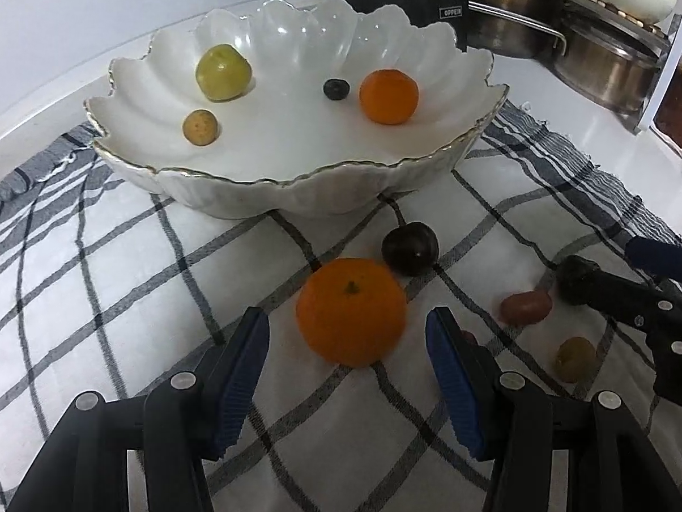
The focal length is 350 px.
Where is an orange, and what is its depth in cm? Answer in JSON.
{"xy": [388, 96], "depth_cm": 23.6}
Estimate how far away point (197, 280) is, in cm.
17.2
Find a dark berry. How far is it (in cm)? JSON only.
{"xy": [337, 89], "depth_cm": 27.1}
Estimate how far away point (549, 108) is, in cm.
31.8
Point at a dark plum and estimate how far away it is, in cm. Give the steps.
Pixel: (410, 249)
Edge pixels: (382, 256), (438, 244)
Span in pixels = sqrt((438 - 382)^2 + (256 - 244)^2) = 57 px
Actual span: about 3.0 cm
Depth = focal length * actual span / span in pixels = 350 * 3.0 / 57 = 18.4 cm
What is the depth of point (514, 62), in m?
0.398
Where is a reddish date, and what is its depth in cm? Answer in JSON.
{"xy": [525, 306], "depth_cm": 15.4}
